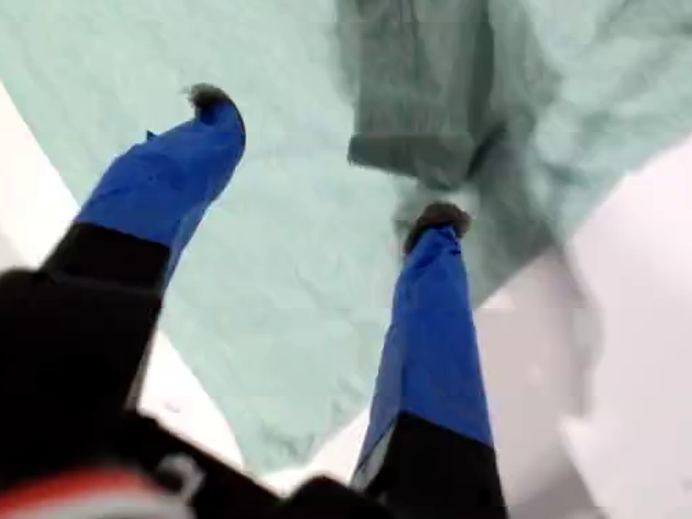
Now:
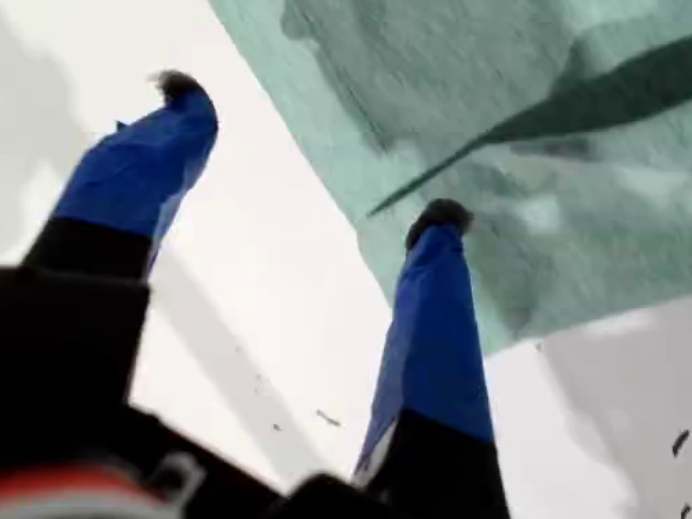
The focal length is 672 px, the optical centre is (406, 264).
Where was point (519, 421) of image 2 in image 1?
[277, 344]
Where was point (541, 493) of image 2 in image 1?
[304, 400]
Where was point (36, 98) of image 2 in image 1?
out of view
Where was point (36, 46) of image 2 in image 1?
out of view
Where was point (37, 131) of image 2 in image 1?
out of view
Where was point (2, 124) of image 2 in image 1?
out of view
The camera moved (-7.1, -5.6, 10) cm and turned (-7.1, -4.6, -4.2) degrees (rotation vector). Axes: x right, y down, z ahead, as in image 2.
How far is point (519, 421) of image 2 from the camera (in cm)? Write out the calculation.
Same point in image 1: (277, 344)
Lens distortion: small
Corrected for the turn = (277, 344) rotated by (7.1, 4.6, 4.2) degrees = (330, 252)
Shift in x = 330 − 519 = -189 px
Pixels from centre = 330 − 406 = -76 px
Depth = (focal length × move right − pixels from centre × move ahead) ÷ shift = (672 × (-7.1) − (-76) × 10) ÷ (-189) = (-4771.2 − (-760)) ÷ (-189) = -4011.2 ÷ (-189) = 21.2 cm
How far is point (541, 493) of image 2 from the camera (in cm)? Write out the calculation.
Same point in image 1: (304, 400)
Lens distortion: small
Corrected for the turn = (304, 400) rotated by (7.1, 4.6, 4.2) degrees = (353, 309)
Shift in x = 353 − 541 = -188 px
Pixels from centre = 353 − 406 = -53 px
Depth = (focal length × move right − pixels from centre × move ahead) ÷ shift = (672 × (-7.1) − (-53) × 10) ÷ (-188) = (-4771.2 − (-530)) ÷ (-188) = -4241.2 ÷ (-188) = 22.6 cm
